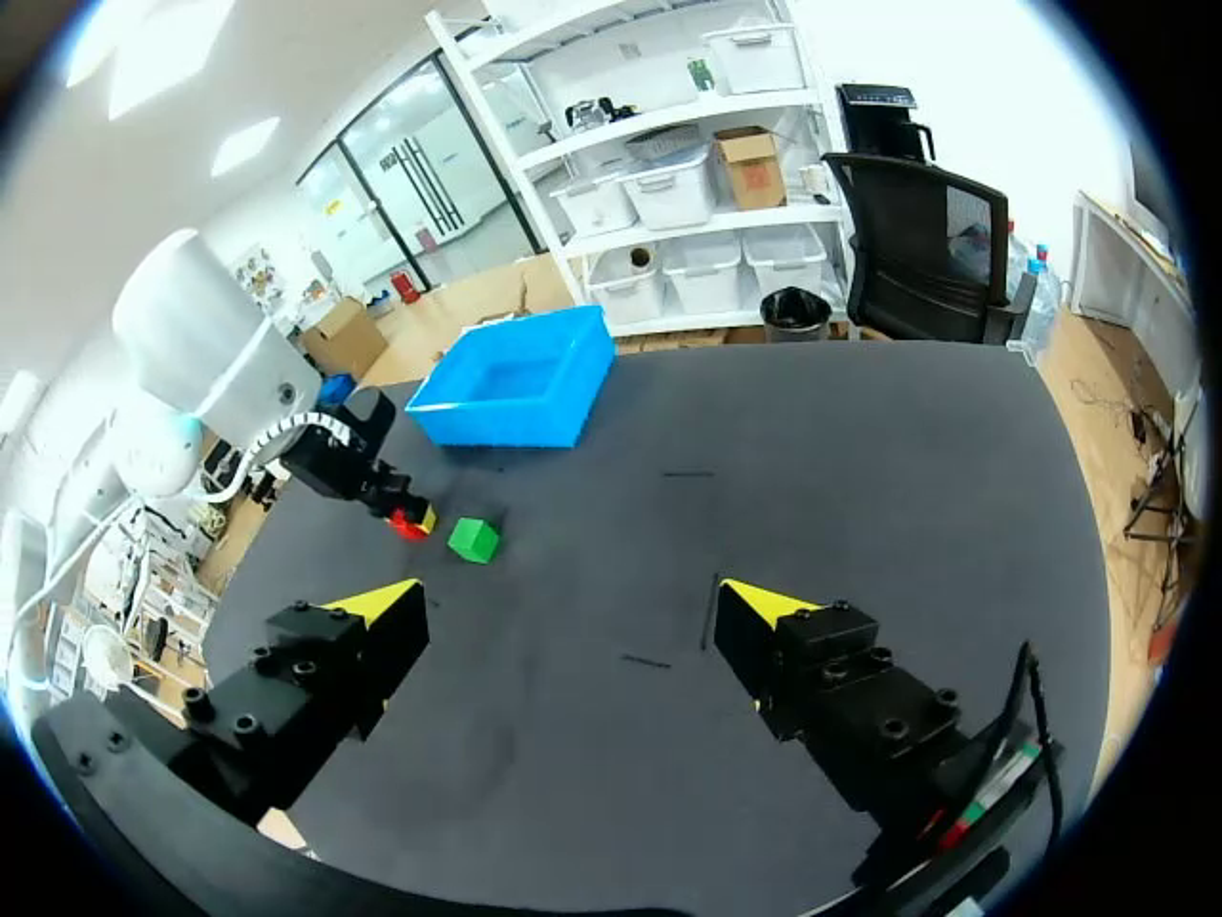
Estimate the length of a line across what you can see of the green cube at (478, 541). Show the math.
Real size ≈ 4.4 cm
Edges: (453, 529), (496, 551)
Size in the image = √((496 − 453)² + (551 − 529)²) = 48 px
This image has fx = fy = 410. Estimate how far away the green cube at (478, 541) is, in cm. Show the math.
Depth = focal length × real size ÷ size in the image = 410 × 4.4 ÷ 48 = 37.6 cm
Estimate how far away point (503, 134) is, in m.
1.121
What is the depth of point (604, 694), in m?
0.240
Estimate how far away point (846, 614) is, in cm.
7.1
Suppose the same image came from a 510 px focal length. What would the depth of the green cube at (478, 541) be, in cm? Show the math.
Depth = focal length × real size ÷ size in the image = 510 × 4.4 ÷ 48 = 46.8 cm
